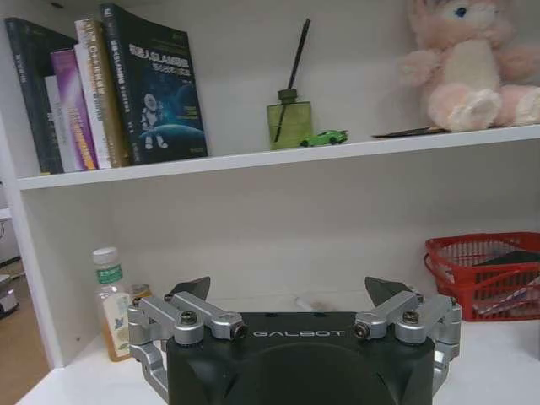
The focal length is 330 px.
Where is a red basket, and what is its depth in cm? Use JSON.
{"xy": [498, 293], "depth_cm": 56.9}
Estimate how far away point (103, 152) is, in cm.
55.8
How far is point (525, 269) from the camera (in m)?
0.535
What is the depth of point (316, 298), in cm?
72.8
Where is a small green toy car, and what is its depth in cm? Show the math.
Location: (331, 137)
Edge pixels: (303, 140), (347, 136)
Size in the image = √((347 - 303)² + (140 - 136)²) = 44 px
Real size ≈ 7.1 cm
Distance from the camera = focal length × real size / size in the image = 330 × 7.1 / 44 = 53.2 cm
